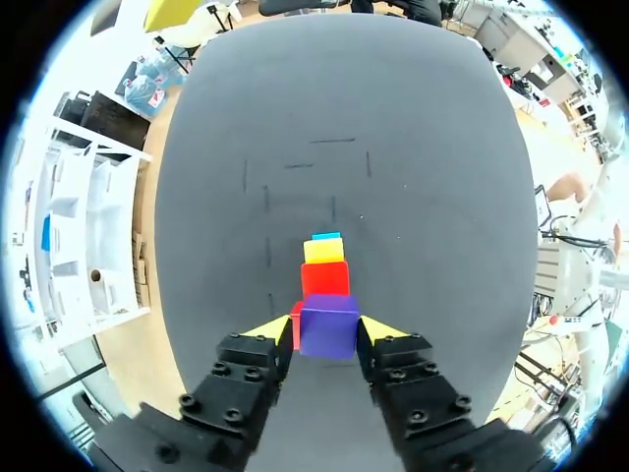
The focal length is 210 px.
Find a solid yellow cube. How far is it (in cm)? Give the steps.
Pixel: (319, 250)
Edge pixels: (304, 252), (343, 249)
Span in the image = √((343 − 304)² + (252 − 249)²) = 39 px
Real span ≈ 3.1 cm
Distance from the camera = focal length × real span / span in the image = 210 × 3.1 / 39 = 16.7 cm
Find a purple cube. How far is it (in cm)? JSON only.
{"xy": [328, 324], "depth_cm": 9.9}
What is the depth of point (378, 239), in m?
0.246
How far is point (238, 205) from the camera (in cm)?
25.6
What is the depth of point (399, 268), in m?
0.245
